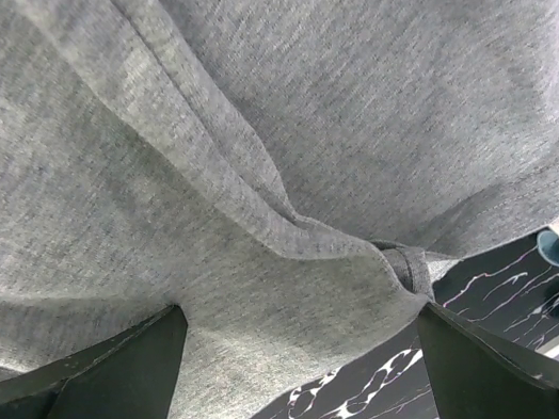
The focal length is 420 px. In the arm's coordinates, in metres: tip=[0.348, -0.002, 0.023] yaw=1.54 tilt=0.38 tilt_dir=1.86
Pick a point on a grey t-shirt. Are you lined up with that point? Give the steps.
Grey t-shirt: pixel (262, 163)
Spot straight below the gripper: (296, 310)
Gap right in the picture ≈ -0.007 m
Gap up in the picture ≈ 0.058 m
Picture right, in the arm's axes = (cos(yaw), sin(yaw)) = (cos(1.54), sin(1.54)) = (0.031, 1.000)
Picture up, in the arm's axes = (-sin(yaw), cos(yaw)) = (-1.000, 0.031)
Move = gap right * picture right + gap up * picture up = -0.007 * (0.031, 1.000) + 0.058 * (-1.000, 0.031) = (-0.058, -0.005) m
Target = tip + move = (0.348, -0.002) + (-0.058, -0.005) = (0.290, -0.007) m
Length of the move = sqrt((-0.058)^2 + (-0.005)^2) = 0.058 m
Lined up (within 0.02 m)? 0.058 >= 0.02, so no
